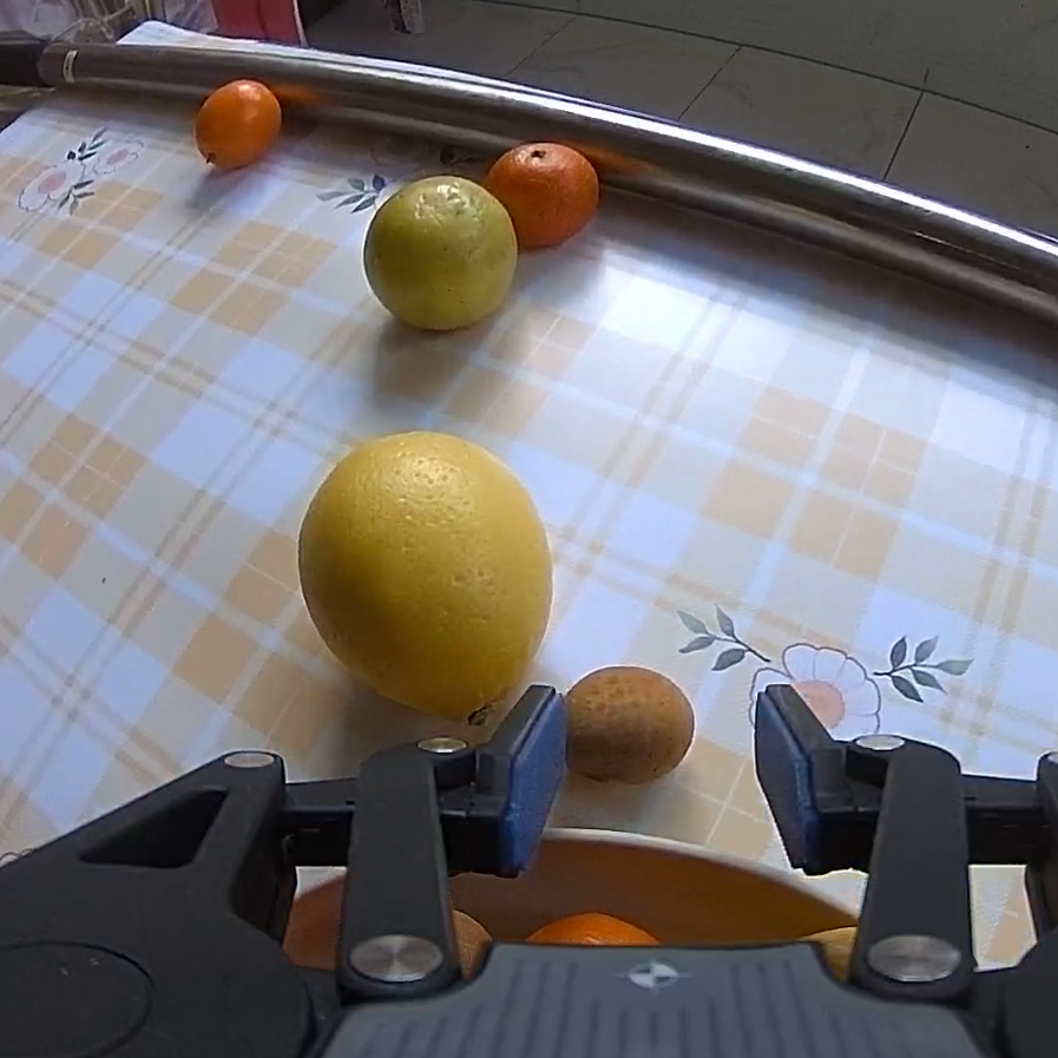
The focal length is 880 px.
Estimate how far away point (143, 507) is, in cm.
23.5
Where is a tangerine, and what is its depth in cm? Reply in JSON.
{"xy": [544, 185], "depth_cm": 27.1}
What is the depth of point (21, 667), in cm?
20.5
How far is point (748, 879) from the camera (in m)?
0.153
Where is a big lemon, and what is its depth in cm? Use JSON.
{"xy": [426, 575], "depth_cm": 16.8}
